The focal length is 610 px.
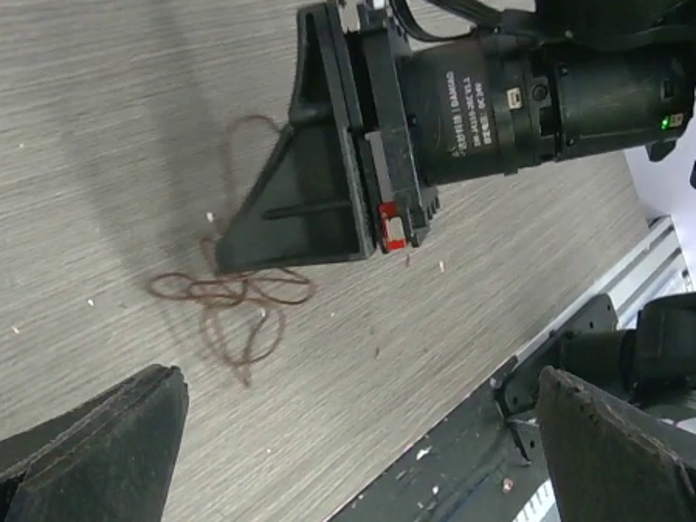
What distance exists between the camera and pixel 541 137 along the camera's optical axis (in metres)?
0.236

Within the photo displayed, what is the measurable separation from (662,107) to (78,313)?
0.871 feet

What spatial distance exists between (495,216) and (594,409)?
41.0cm

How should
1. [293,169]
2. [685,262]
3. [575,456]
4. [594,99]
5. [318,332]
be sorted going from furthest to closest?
[685,262] > [318,332] > [293,169] > [594,99] > [575,456]

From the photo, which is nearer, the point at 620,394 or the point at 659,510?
the point at 659,510

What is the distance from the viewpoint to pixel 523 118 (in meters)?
0.233

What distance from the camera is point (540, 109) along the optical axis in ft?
0.763

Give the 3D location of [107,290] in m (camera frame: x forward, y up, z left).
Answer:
(0.301, -0.015, 0.117)

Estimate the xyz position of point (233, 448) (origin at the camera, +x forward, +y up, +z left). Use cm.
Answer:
(32.5, -10.1, 6.2)

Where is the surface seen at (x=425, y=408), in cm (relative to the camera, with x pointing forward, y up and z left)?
(41.9, -10.3, -5.4)

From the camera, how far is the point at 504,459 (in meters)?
0.459

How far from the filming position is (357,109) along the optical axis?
0.239m

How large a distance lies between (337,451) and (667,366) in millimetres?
240

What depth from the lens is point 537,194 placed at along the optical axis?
1.819ft

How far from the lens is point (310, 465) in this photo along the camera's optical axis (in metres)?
0.353

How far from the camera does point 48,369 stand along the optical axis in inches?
10.94

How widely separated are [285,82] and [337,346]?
16.9 centimetres

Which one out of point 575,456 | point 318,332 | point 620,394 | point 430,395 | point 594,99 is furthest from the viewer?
point 620,394

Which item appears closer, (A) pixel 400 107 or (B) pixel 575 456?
(B) pixel 575 456

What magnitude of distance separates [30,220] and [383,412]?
23.3 cm

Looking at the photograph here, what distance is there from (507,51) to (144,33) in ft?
0.673

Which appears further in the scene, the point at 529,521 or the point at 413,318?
the point at 529,521

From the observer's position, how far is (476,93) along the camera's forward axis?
235mm
